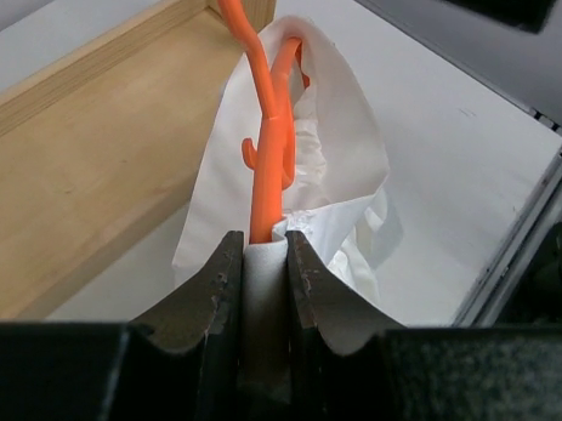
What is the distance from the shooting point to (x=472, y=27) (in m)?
0.73

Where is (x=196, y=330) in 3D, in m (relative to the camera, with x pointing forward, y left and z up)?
(0.075, 0.013, -0.019)

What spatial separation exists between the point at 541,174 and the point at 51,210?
2.104 feet

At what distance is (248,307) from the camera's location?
12.2 cm

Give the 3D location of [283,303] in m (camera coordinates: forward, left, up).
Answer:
(0.123, -0.001, -0.024)

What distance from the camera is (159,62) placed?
655 mm

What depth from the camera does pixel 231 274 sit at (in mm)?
107

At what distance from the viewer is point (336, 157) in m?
0.22

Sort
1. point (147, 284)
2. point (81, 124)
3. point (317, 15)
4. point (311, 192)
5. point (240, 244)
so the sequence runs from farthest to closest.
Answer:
1. point (317, 15)
2. point (81, 124)
3. point (147, 284)
4. point (311, 192)
5. point (240, 244)

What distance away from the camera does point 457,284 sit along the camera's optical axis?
574 mm

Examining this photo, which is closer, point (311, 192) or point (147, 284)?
point (311, 192)

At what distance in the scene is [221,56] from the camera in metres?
0.67

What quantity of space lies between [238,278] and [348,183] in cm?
11.3

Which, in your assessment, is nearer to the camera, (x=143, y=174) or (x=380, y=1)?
(x=143, y=174)

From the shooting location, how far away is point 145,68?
25.49 inches

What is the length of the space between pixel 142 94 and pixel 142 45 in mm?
81

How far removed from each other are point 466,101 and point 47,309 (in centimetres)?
61.6

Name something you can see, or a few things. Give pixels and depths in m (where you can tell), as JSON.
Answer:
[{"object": "orange hanger", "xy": [265, 121]}, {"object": "skirt", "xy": [334, 158], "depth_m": 0.218}]
